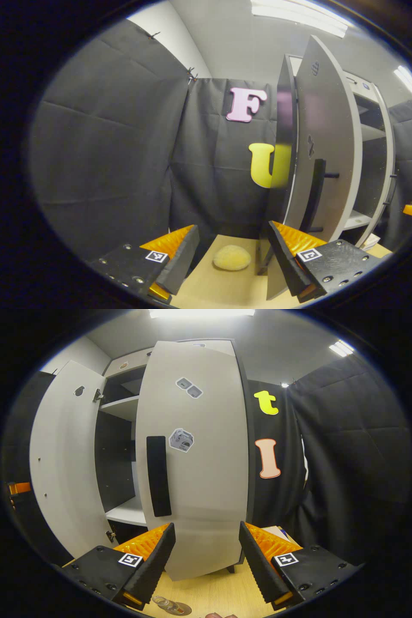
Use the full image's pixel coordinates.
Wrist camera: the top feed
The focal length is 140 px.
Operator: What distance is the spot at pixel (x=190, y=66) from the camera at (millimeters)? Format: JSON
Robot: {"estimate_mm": 1149}
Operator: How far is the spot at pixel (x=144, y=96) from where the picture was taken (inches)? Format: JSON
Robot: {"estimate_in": 26.5}
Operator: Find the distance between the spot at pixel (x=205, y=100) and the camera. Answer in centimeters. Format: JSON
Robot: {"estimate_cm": 101.6}
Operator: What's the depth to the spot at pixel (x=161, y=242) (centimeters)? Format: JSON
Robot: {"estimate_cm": 9.6}
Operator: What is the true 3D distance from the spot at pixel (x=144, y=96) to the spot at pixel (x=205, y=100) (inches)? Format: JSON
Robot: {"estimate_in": 19.9}
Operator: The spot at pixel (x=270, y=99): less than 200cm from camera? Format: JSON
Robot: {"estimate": true}
